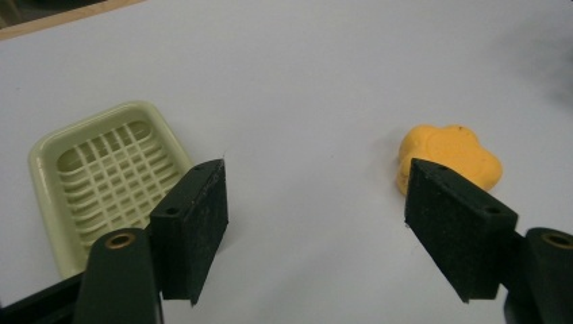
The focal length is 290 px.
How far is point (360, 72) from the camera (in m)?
0.288
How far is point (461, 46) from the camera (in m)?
0.315
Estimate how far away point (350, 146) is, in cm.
23.5
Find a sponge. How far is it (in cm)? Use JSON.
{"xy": [449, 157], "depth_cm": 18.9}
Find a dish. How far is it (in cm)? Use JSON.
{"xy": [107, 176], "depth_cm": 19.7}
